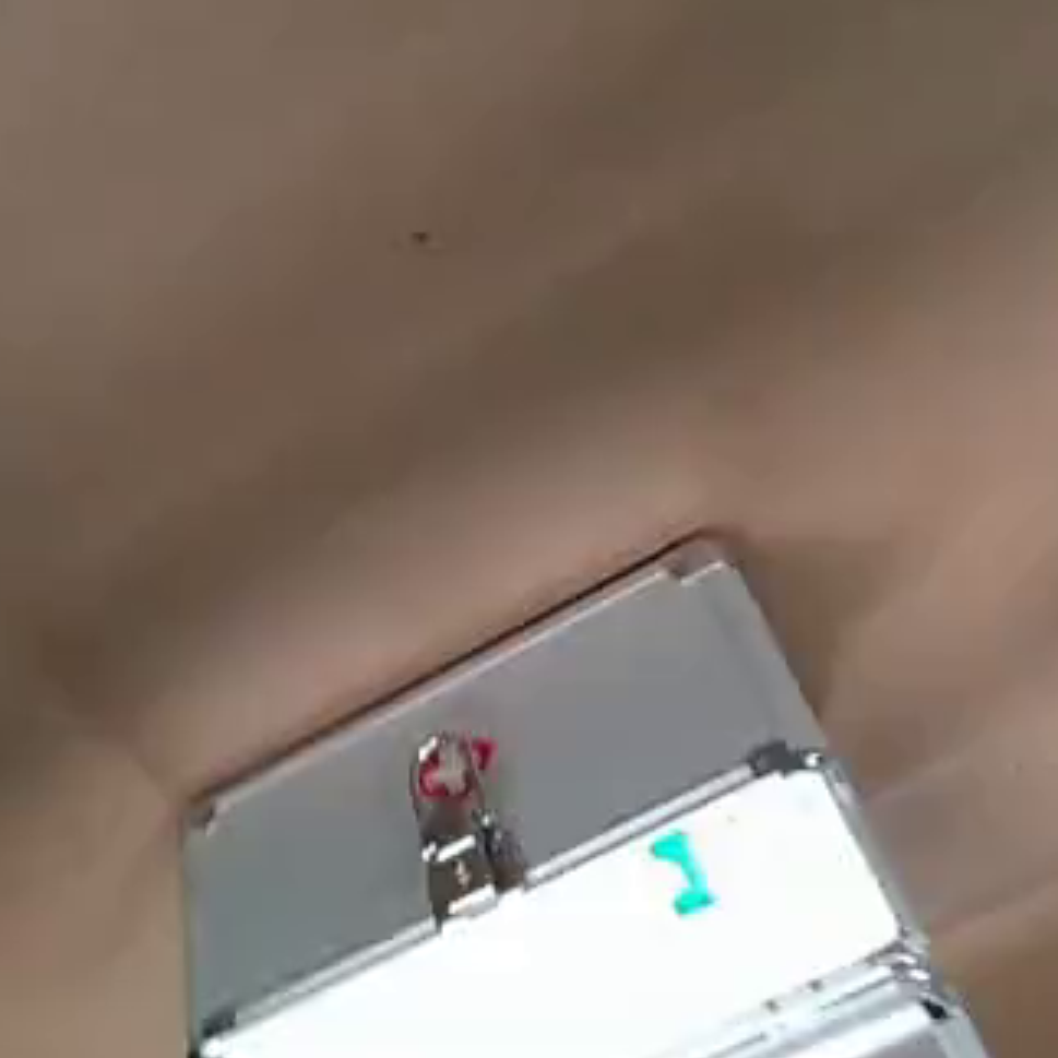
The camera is 35.7 cm above the table.
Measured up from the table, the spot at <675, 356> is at 0.0 cm.
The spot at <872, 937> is 11.2 cm above the table.
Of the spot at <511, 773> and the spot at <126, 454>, the spot at <126, 454> is lower.
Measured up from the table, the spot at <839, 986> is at 11.7 cm.
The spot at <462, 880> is 10.8 cm above the table.
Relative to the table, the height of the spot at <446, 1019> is 11.5 cm.
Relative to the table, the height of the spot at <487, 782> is 6.7 cm.
